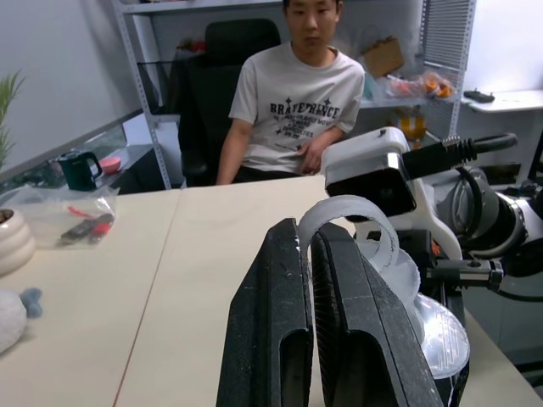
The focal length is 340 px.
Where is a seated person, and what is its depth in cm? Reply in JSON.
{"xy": [293, 92], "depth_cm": 109.1}
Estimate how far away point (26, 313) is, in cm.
38.4
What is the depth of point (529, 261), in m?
0.314
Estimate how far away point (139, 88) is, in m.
1.516
